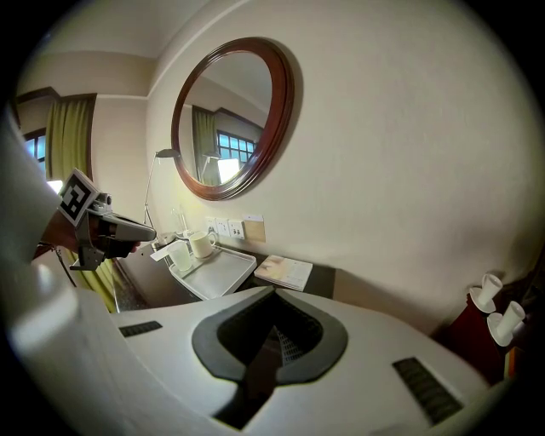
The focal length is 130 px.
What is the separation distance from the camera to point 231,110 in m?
0.401

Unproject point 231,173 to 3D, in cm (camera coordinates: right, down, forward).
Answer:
(-17.5, -19.3, 48.8)

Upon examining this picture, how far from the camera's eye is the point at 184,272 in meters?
0.414

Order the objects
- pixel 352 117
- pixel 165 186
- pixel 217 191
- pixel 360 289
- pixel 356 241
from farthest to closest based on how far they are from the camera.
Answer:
pixel 165 186, pixel 217 191, pixel 360 289, pixel 356 241, pixel 352 117

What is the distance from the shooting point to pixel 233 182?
0.485 meters

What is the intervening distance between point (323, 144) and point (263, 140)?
18.8 centimetres

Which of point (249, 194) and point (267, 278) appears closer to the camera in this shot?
point (267, 278)

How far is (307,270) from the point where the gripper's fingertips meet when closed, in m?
0.337

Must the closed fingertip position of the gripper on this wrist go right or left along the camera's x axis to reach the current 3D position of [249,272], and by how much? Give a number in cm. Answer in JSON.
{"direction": "left", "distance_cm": 8.0}

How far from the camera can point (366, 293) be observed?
39.2 cm

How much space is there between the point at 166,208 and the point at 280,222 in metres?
1.108

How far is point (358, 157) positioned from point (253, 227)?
0.449 metres

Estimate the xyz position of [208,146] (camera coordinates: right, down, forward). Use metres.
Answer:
(-0.307, -0.344, 0.509)

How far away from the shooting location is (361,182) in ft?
1.019

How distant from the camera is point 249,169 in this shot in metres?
0.432

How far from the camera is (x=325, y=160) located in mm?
337

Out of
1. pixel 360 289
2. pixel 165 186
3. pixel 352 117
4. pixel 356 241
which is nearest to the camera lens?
pixel 352 117

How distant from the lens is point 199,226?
2.440ft

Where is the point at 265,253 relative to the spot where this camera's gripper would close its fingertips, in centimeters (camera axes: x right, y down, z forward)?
(-3.3, 8.9, 44.6)

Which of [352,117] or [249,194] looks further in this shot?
[249,194]

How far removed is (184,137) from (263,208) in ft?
2.168

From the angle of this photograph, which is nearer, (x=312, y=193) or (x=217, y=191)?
(x=312, y=193)

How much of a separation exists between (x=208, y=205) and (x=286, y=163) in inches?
18.68

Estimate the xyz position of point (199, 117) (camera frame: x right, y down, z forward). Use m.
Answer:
(-0.372, -0.518, 0.483)

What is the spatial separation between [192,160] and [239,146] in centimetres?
36.3

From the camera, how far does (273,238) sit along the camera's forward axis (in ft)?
1.665

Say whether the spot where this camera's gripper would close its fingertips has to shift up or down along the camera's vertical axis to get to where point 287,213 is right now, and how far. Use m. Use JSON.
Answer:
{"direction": "up", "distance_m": 0.080}
